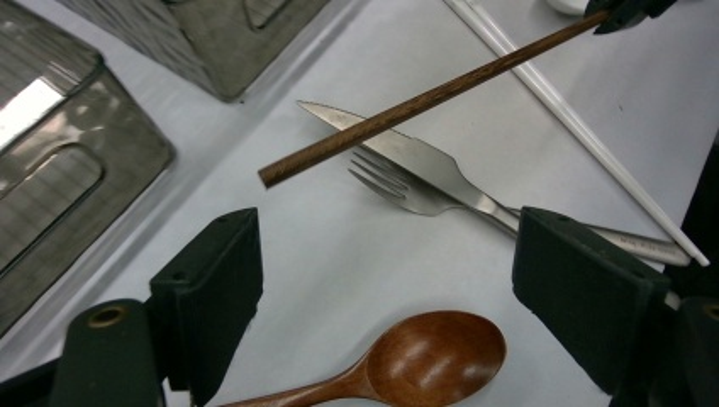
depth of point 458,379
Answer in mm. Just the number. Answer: 169
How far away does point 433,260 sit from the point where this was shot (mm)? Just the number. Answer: 202
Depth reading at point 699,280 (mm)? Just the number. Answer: 236
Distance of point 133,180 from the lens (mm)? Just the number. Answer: 201
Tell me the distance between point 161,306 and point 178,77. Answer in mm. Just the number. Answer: 224
